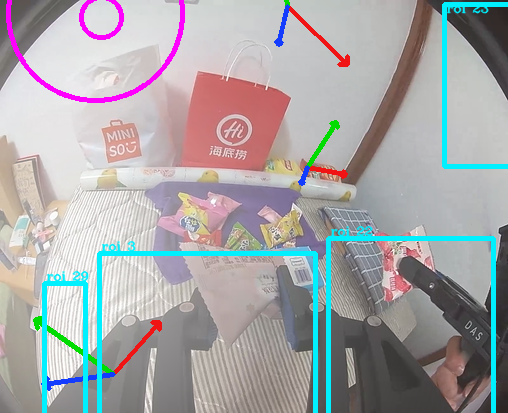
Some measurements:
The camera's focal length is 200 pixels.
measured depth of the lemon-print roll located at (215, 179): 0.452 m.
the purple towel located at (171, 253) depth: 0.302 m.
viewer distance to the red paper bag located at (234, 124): 0.413 m.
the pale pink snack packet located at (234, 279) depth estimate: 0.091 m.
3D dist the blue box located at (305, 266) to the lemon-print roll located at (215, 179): 0.282 m.
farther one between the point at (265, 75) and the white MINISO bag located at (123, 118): The point at (265, 75).
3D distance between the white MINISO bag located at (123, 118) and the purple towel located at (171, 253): 0.293 m.
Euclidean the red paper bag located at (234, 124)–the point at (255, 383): 0.510 m.
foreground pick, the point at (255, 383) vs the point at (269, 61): The point at (255, 383).
